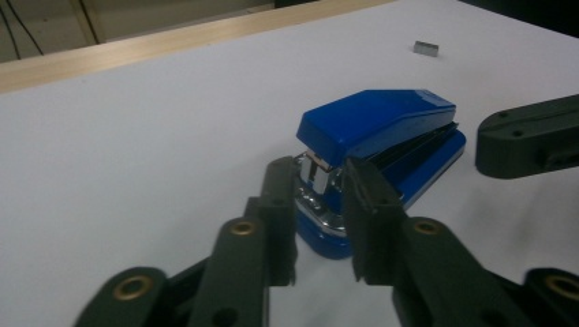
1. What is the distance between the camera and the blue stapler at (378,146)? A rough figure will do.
Estimated at 11 cm.
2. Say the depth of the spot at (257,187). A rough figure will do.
I'd say 17 cm.
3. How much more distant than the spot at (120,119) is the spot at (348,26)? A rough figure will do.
About 15 cm further away.
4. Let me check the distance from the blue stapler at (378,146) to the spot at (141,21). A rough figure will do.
Straight line: 142 cm.
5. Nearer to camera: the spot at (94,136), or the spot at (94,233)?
Going with the spot at (94,233).
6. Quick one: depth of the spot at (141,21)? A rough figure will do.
About 123 cm from the camera.
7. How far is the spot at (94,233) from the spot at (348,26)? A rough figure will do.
Estimated: 32 cm.
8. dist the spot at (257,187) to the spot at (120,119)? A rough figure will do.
Approximately 11 cm.
